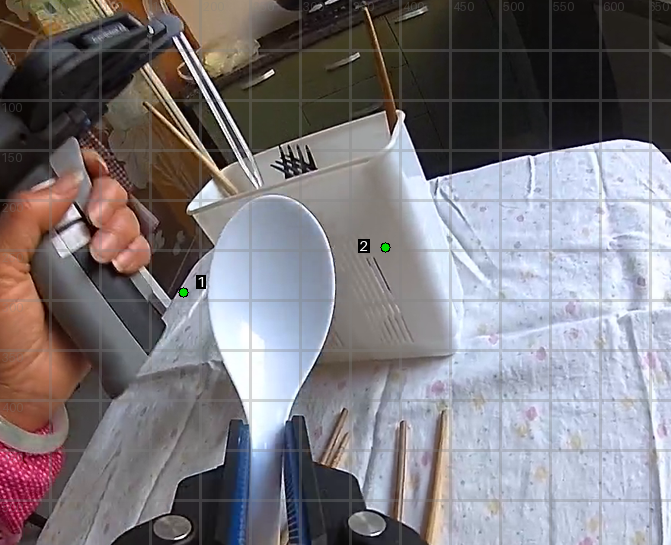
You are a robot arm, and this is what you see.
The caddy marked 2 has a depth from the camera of 265 mm.
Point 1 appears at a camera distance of 566 mm.
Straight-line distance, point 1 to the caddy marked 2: 373 mm.
